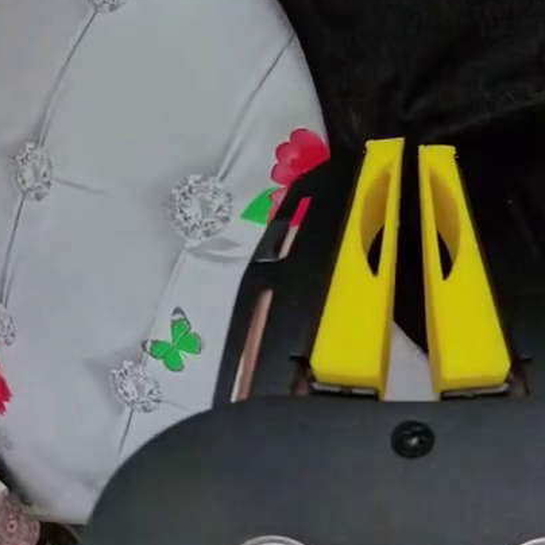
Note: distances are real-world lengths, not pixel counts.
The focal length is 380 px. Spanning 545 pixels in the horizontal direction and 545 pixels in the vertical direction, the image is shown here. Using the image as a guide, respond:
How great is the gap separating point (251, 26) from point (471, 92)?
0.114 metres

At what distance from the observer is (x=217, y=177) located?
0.612ft

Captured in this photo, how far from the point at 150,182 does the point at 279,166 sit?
0.068 m

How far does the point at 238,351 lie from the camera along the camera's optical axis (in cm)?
7.9

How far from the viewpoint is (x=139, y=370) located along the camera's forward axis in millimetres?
226

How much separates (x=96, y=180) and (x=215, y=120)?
0.076 m

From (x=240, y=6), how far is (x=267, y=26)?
0.060 feet

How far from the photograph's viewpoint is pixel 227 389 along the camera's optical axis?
0.247 ft

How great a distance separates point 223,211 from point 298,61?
81 mm

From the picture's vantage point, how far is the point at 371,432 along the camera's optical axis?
0.056 meters

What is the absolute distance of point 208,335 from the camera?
210 mm

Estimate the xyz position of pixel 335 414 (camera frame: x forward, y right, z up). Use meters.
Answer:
(0.059, 0.008, -0.022)

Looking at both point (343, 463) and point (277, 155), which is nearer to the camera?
point (343, 463)

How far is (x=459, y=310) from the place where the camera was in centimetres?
7.0

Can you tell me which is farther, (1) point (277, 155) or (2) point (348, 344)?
(1) point (277, 155)

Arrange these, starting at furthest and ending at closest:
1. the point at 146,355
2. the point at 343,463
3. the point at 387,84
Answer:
the point at 146,355 → the point at 387,84 → the point at 343,463

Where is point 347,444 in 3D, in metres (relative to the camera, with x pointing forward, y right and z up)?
(0.056, 0.009, -0.026)

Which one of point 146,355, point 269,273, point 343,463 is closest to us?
point 343,463

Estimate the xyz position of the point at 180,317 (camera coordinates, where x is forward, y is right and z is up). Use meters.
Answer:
(0.211, -0.049, -0.025)

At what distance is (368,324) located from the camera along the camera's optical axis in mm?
74

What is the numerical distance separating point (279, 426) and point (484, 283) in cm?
4.8

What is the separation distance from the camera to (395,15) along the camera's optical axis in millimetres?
141

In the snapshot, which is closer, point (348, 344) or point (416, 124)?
point (348, 344)
